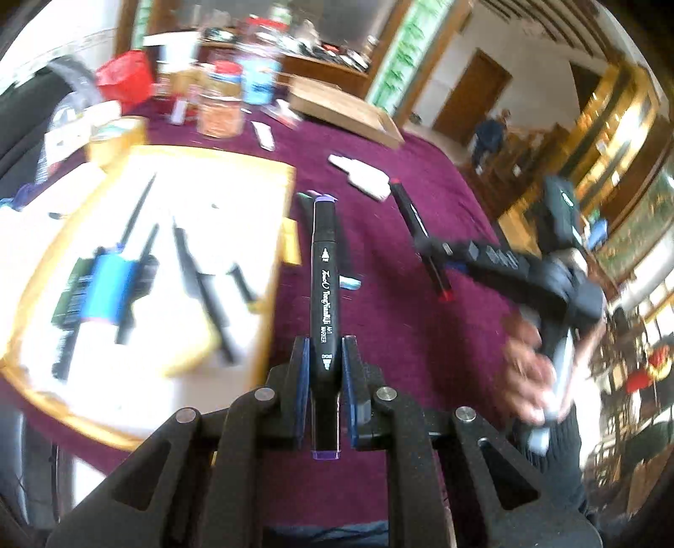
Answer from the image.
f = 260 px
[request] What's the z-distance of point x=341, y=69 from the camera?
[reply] 37.3in
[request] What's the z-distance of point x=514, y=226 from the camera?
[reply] 72.7in
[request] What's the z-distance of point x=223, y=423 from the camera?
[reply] 2.7in
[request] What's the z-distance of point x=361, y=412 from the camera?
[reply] 2.8in
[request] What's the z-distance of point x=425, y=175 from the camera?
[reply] 22.6in
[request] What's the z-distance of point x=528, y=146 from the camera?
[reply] 92.1in
